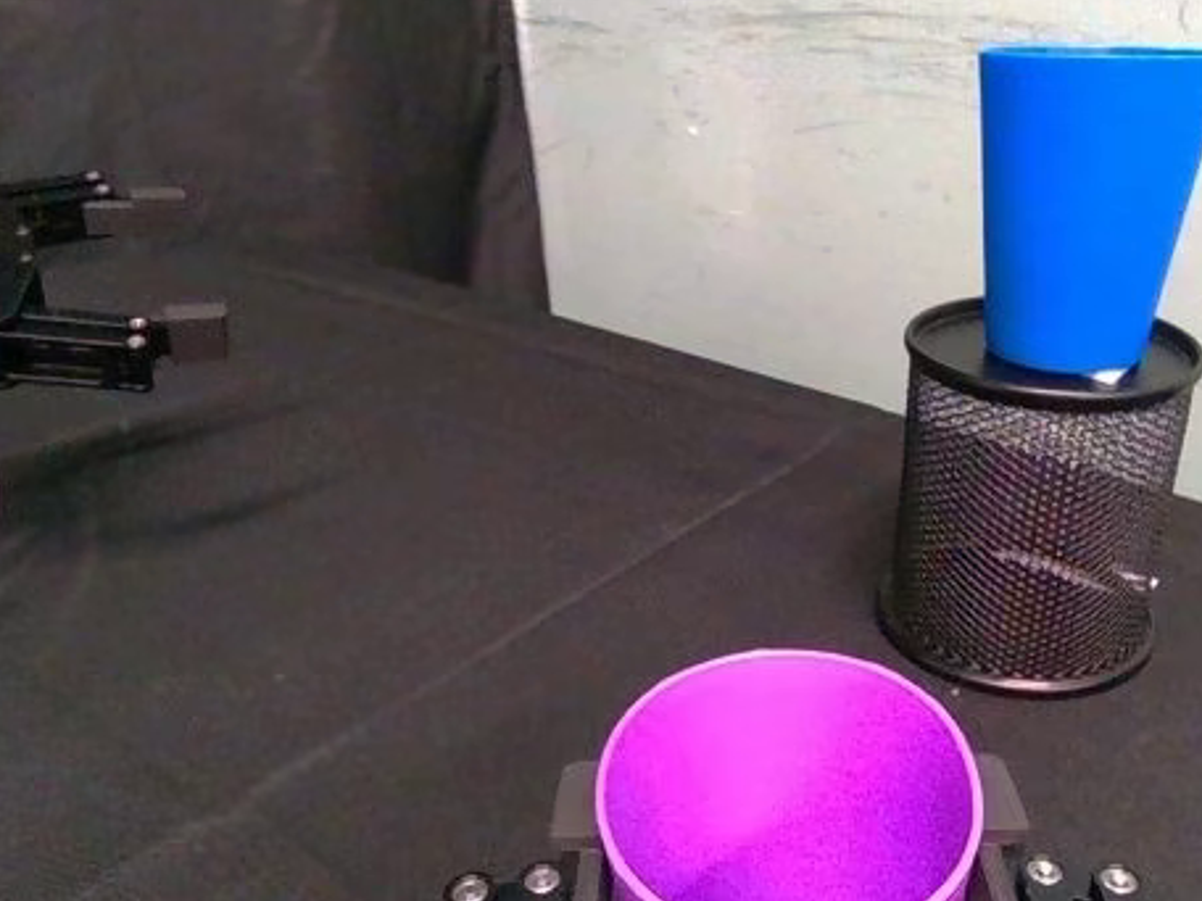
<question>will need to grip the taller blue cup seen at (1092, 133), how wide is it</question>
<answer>0.050 meters.</answer>
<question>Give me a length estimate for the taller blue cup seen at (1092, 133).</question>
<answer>0.084 meters.</answer>
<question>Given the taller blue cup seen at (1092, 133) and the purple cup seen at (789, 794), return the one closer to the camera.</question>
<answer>The purple cup.</answer>
